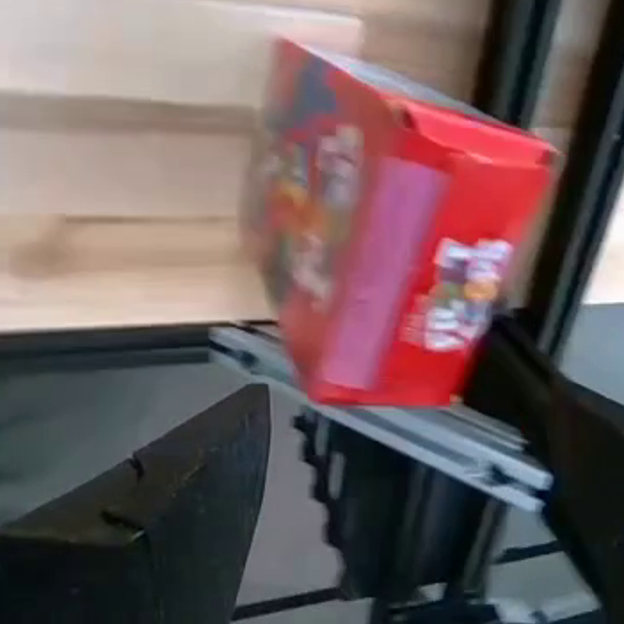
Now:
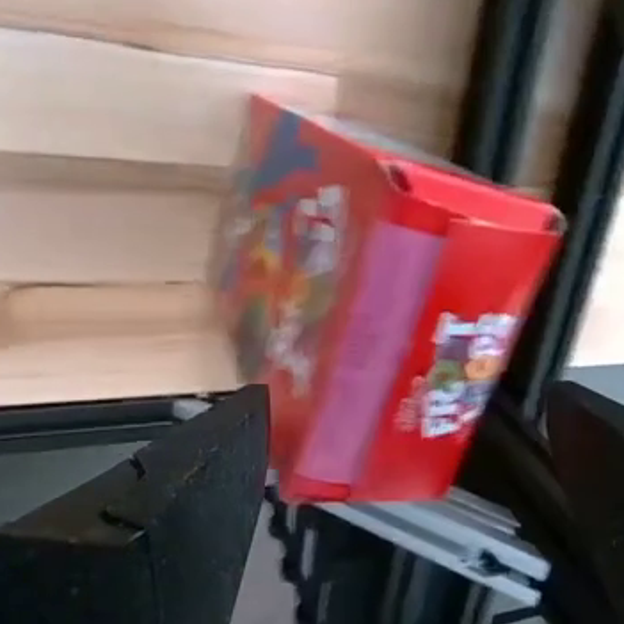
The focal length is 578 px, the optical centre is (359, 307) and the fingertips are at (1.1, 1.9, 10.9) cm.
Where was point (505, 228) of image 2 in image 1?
[504, 164]
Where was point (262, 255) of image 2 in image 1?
[289, 189]
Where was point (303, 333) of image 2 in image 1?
[323, 259]
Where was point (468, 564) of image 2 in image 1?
[476, 475]
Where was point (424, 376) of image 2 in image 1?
[426, 294]
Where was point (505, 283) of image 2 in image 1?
[503, 213]
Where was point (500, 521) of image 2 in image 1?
[506, 438]
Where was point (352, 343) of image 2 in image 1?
[365, 268]
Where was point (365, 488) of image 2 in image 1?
[377, 393]
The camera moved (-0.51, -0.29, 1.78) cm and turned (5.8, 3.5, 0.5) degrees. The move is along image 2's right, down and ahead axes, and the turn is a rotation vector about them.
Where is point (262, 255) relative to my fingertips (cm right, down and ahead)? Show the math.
Same point in image 1: (289, 189)
Lens distortion: small
Without the rotation = (289, 189) rotated by (-5.8, -3.5, -0.5) degrees = (253, 249)
Disparity in x = 253 - 262 = -9 px, too small to triangulate
Depth ~ 15.8 cm
Right of the camera = (x - centre x) * depth / focal length = (262 - 359) * 15.8 / 578 = -2.7 cm
Down from the camera = (y - centre y) * depth / focal length = (255 - 307) * 15.8 / 578 = -1.4 cm
Offset = (right, down, depth) - fingertips = (-2.7, -1.4, 15.8) - (1.1, 1.9, 10.9) = (-3.8, -3.3, 4.9) cm
Would the fingertips close on that exact spot? no
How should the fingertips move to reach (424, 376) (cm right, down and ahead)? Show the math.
Same point in image 1: (426, 294)
Lens distortion: small
Without the rotation = (426, 294) rotated by (-5.8, -3.5, -0.5) degrees = (391, 352)
Disparity in x = 391 - 424 = -33 px
Pixels from centre = 391 - 359 = 32 px
Depth = (focal length * move right - pixels from centre * move ahead) / disparity = (578 * (-0.51) - 32 * 1.78) / (-33) = (-294.78 - 56.96) / (-33) = -351.74 / (-33) = 10.7 cm
Right of the camera = (x - centre x) * depth / focal length = (424 - 359) * 10.7 / 578 = 1.2 cm
Down from the camera = (y - centre y) * depth / focal length = (376 - 307) * 10.7 / 578 = 1.3 cm
Offset = (right, down, depth) - fingertips = (1.2, 1.3, 10.7) - (1.1, 1.9, 10.9) = (0.1, -0.6, -0.2) cm
Would the fingertips close on that exact spot? yes
